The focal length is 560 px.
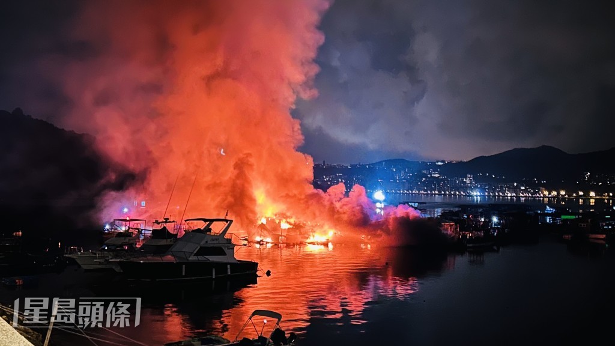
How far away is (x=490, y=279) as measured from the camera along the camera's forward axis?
173ft

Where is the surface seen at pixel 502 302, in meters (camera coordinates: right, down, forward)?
(14.60, 9.69, 41.78)

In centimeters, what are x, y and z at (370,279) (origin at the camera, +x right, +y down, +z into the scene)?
(550, 925, 4841)

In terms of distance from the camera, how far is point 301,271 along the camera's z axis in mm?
51219

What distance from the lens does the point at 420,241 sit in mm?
79188

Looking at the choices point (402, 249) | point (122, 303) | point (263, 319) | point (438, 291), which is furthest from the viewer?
point (402, 249)

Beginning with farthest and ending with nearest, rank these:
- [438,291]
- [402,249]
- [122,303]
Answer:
1. [402,249]
2. [438,291]
3. [122,303]

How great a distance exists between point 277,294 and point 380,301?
731cm

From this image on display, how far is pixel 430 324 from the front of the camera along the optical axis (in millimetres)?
33562

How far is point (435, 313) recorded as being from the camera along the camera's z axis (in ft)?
120

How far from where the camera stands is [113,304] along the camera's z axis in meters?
35.1

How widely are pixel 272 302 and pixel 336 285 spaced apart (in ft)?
29.4

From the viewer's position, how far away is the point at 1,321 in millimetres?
21141

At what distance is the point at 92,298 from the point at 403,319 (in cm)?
1997

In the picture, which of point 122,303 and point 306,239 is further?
point 306,239

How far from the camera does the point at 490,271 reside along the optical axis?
5772cm

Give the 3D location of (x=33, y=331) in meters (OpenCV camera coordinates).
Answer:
(-11.89, 6.89, 24.19)

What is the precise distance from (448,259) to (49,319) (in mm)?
48326

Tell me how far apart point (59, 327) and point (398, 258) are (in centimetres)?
4489

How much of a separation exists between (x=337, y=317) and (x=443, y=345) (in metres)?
6.69

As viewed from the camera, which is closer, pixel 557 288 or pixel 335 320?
pixel 335 320

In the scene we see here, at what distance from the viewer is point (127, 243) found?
55562mm

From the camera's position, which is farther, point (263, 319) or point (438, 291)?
point (438, 291)
